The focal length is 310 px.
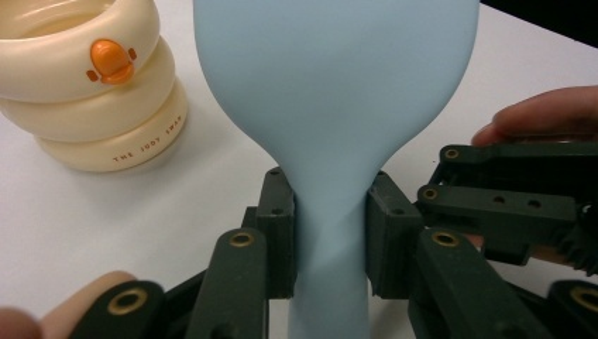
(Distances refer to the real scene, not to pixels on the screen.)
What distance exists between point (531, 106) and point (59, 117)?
0.819ft

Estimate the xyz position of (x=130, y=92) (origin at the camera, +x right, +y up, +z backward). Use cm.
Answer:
(-9.7, 4.4, -17.7)

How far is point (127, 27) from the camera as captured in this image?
0.157 meters

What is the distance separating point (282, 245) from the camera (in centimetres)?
7.7

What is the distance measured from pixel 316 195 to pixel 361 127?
22 mm

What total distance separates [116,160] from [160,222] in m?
0.050

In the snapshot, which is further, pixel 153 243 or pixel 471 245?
pixel 153 243

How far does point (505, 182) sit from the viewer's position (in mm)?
142

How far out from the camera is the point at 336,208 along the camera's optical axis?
83mm

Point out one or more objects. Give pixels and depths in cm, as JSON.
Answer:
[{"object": "pale blue brush", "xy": [339, 99], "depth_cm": 7.2}]

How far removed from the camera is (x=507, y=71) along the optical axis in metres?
0.298

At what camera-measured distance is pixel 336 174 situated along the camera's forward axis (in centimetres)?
8.0

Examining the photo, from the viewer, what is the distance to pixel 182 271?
182mm

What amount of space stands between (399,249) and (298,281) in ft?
0.097

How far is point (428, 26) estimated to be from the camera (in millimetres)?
67

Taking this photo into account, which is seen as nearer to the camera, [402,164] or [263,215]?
[263,215]

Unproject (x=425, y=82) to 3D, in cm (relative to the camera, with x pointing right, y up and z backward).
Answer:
(3.0, 2.0, -7.2)

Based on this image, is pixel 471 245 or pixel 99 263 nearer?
pixel 471 245
